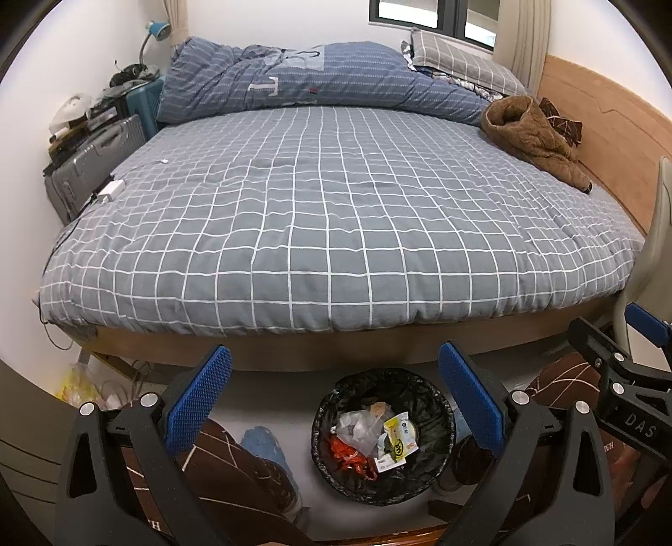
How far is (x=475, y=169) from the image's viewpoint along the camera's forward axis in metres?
0.54

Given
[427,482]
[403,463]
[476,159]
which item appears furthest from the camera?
[476,159]

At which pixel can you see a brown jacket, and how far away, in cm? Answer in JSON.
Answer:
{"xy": [534, 139], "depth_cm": 59.0}

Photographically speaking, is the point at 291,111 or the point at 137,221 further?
the point at 291,111

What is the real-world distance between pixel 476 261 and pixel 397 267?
0.12 meters

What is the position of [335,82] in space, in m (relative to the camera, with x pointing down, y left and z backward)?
(-0.761, -0.008, -0.809)

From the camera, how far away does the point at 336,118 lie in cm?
78.7

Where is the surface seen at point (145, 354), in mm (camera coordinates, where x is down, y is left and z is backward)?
(171, 414, -440)

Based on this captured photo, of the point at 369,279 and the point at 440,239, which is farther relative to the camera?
the point at 440,239

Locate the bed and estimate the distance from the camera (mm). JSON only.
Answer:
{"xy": [336, 219], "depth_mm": 376}

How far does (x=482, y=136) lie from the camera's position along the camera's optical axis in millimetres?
807

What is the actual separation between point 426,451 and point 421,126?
3.296 ft

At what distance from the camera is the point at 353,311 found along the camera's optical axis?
0.31 meters

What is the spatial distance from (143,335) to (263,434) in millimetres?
408

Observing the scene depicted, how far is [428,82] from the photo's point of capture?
0.81 m

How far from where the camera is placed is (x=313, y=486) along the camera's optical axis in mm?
518

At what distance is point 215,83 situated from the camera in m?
0.75

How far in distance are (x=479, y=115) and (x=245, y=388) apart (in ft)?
4.66

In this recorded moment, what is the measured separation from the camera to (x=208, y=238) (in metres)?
0.35
